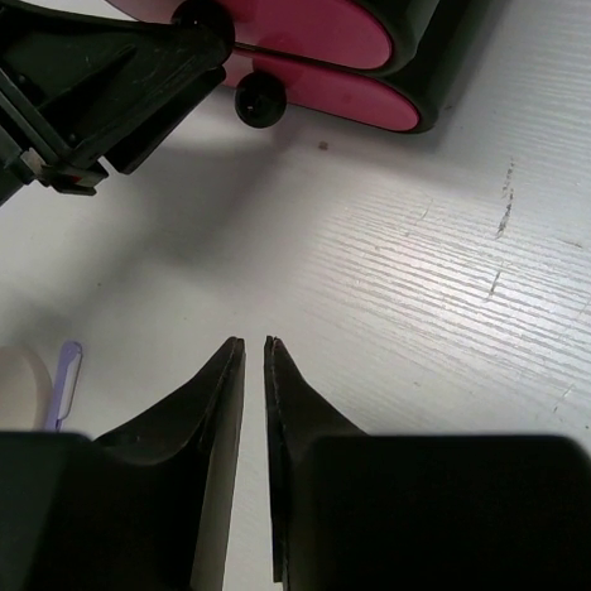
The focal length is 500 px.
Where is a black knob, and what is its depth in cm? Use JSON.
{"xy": [259, 91], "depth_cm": 26.9}
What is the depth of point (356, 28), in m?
0.187
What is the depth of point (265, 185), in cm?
30.9
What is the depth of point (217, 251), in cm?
31.7
